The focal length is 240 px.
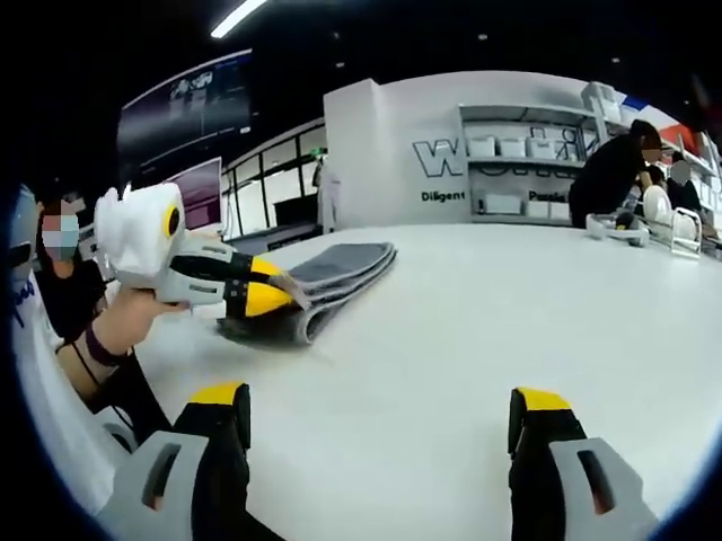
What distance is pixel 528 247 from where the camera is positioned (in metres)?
0.522

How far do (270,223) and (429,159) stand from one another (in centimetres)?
331.1

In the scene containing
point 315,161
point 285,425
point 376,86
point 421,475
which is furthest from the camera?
point 315,161

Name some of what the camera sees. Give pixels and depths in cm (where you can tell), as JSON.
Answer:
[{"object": "white table", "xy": [451, 328], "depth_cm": 22.6}, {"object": "folded grey towel", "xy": [340, 268]}, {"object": "monitor", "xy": [192, 192], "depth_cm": 58.3}]

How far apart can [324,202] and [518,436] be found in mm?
2849

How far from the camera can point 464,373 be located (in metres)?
0.162

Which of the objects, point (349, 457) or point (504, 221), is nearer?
point (349, 457)

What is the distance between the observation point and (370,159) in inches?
102.63

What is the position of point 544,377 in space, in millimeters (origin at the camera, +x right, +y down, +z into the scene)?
(126, 72, 135)

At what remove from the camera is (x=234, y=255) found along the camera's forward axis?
20.4cm

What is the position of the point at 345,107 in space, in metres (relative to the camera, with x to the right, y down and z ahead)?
(-0.374, -2.216, 2.439)

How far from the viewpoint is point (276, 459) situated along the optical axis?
0.334ft

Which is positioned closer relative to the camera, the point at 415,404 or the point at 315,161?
the point at 415,404

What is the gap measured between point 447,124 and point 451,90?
498mm

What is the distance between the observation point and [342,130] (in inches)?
100.91

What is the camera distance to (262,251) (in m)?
2.301

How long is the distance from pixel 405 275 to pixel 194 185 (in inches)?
29.39

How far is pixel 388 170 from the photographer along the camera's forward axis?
2.626m
